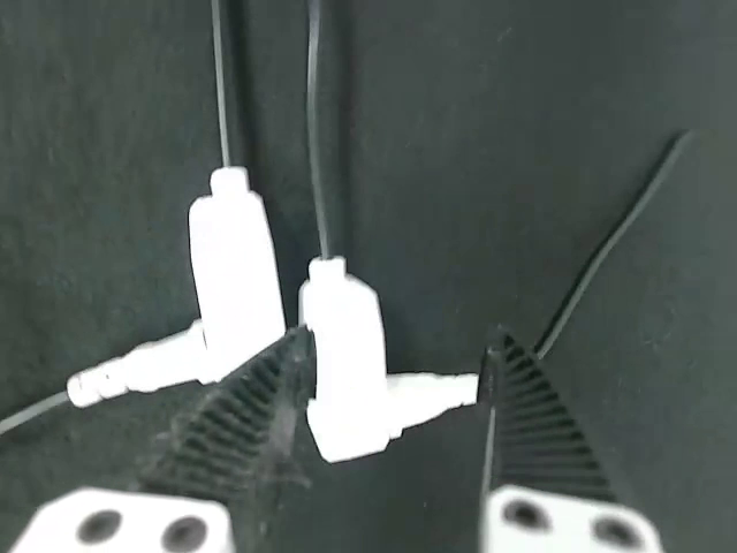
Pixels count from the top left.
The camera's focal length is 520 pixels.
Estimate how far the point at x=162, y=145 lies from the point at x=187, y=274 in the physical scene. (in cm) Use a full sentence. In the real scene, the point at x=187, y=274 and the point at x=162, y=145 are separated by 3.8cm, point to point.
Estimate how far the point at x=303, y=53 lies from the point at x=526, y=143 in the physical scene. (in cm) Use a full sentence. In the real scene, the point at x=526, y=143 and the point at x=303, y=53 are separated by 8.0cm, point to point.
Estimate how far the point at x=236, y=318 lies from the point at x=38, y=491 in the physical scene. (in cm) Use a full sentence. In the real scene, the point at x=38, y=491 and the point at x=236, y=318 are separated by 8.3cm, point to point.
